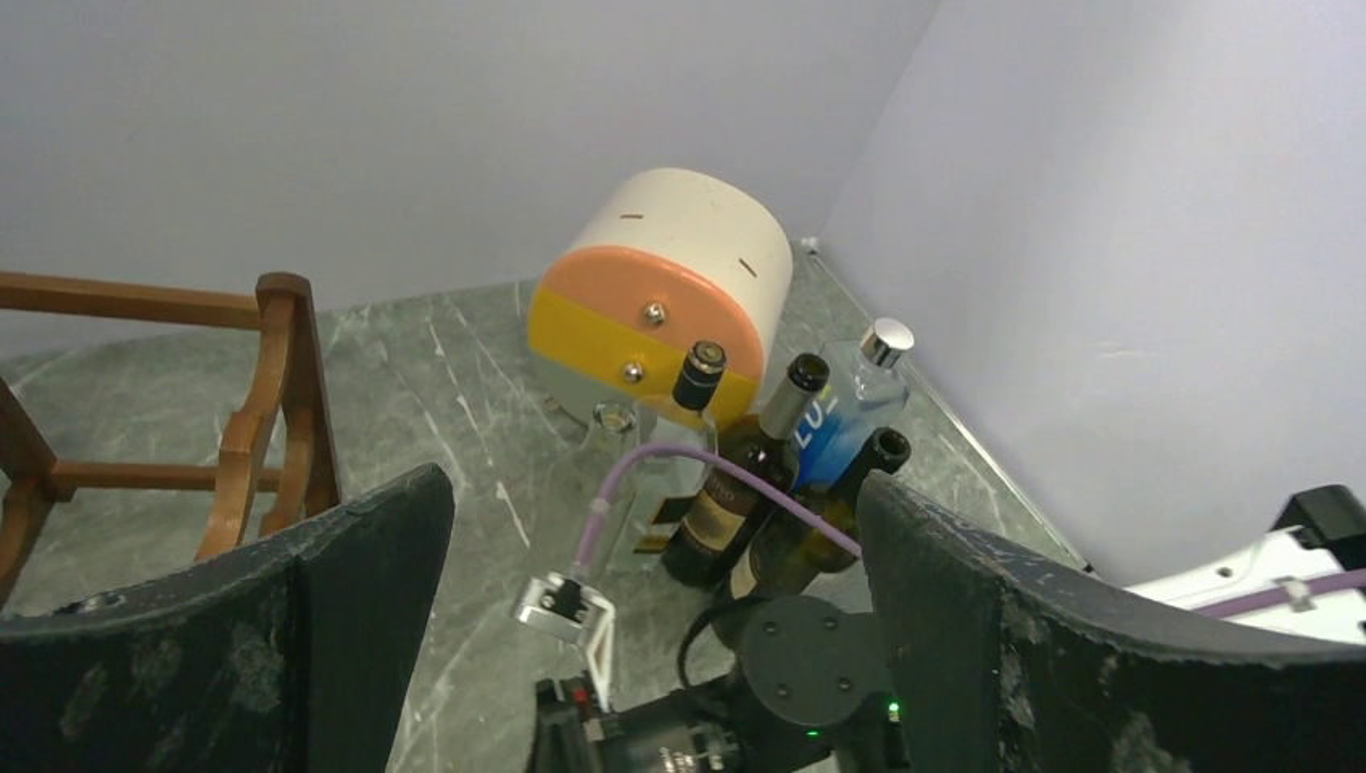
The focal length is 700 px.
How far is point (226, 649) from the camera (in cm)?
7.5
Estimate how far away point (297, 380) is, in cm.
49.7
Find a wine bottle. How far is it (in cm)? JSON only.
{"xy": [794, 554], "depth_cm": 52.6}
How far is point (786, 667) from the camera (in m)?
0.297
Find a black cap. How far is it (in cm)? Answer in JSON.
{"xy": [704, 363], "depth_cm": 48.3}
